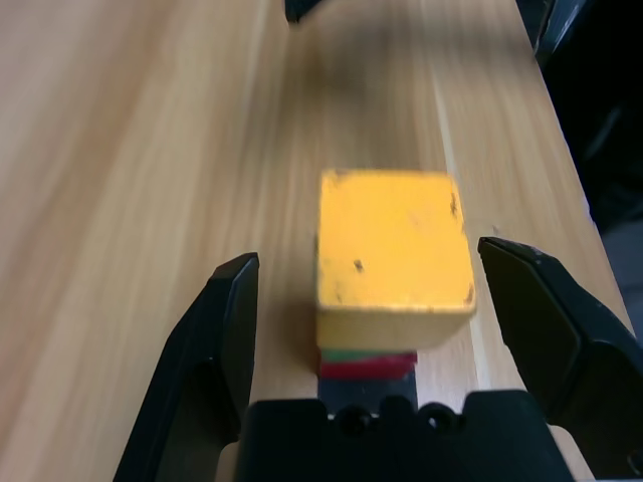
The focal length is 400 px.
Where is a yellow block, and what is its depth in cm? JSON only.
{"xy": [396, 290], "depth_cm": 10.7}
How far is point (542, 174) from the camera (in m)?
0.273
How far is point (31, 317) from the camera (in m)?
0.195
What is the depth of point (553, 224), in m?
0.253
